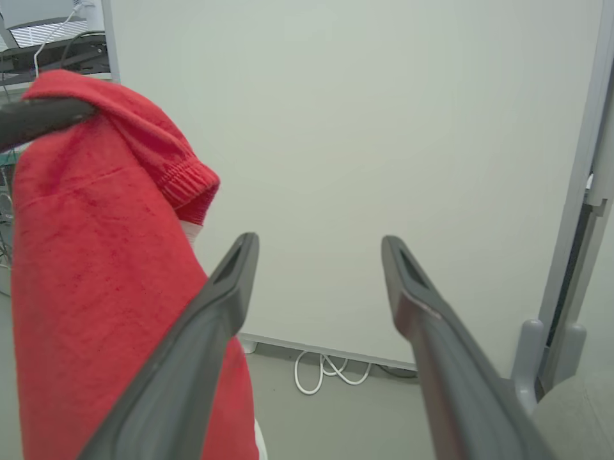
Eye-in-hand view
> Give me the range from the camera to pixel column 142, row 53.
Roughly 27.8 inches.
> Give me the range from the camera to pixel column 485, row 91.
Roughly 20.5 inches.
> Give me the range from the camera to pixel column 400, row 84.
Roughly 22.1 inches.
